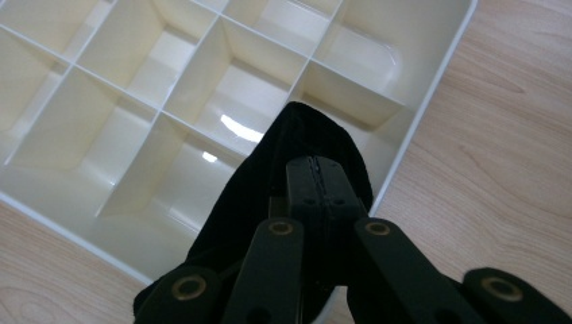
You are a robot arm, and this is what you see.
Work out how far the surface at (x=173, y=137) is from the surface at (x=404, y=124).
13.1 centimeters
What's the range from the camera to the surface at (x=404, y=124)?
13.7 centimeters
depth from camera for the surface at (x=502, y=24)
21.3 centimeters
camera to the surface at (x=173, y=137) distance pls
17.9 centimeters
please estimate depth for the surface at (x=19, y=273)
19.3 centimeters
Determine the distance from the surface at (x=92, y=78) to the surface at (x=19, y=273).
13.9 centimeters
